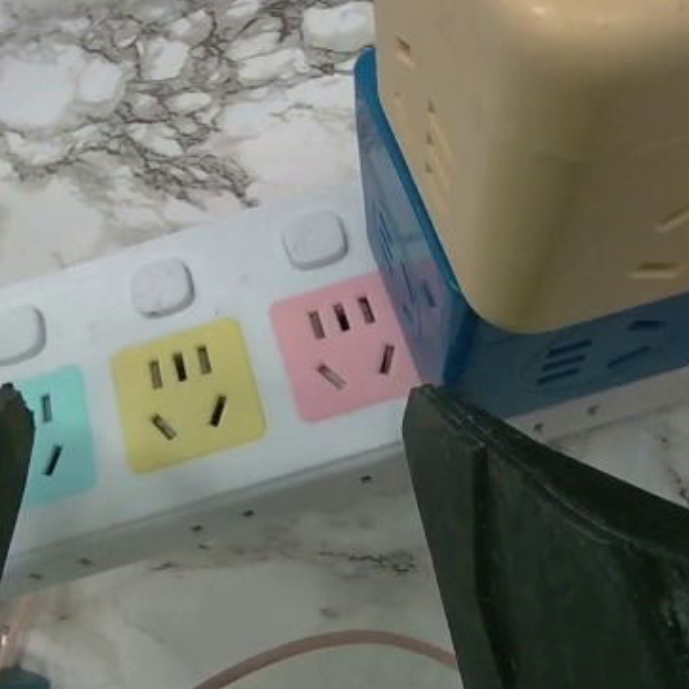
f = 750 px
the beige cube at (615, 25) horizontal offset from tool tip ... right 3.7 centimeters
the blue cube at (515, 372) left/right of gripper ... right
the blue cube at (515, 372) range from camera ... 14.2 centimeters
